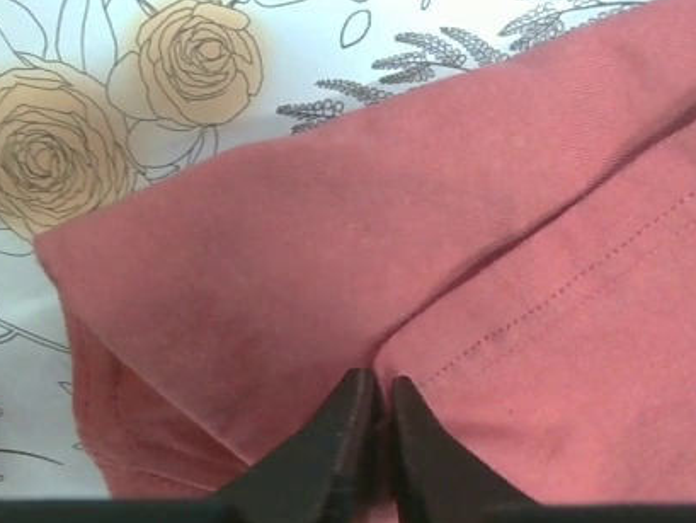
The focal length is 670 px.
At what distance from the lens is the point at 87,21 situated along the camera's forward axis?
0.476ft

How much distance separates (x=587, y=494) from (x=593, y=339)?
0.042 metres

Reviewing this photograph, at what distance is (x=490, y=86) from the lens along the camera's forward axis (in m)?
0.132

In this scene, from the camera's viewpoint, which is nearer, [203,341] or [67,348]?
[203,341]

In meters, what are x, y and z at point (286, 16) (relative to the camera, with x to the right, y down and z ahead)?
(-0.013, -0.051, 0.143)

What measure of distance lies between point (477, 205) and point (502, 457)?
6.1 cm

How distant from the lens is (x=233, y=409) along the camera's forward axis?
0.146 m

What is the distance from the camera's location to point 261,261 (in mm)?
141

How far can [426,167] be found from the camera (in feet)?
0.439

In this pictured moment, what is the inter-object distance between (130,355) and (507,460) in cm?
8.8

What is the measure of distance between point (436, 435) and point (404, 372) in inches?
1.81

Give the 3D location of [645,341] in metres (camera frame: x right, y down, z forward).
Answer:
(0.067, 0.018, 0.146)

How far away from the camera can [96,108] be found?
150 mm

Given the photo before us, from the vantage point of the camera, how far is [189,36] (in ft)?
0.475

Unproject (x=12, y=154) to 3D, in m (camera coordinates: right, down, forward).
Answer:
(-0.074, -0.024, 0.153)

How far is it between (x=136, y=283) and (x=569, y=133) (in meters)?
0.092

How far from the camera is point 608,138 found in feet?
0.442

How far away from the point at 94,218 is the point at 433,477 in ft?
0.286

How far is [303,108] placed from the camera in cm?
14.8

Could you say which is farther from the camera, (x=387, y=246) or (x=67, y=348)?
(x=67, y=348)
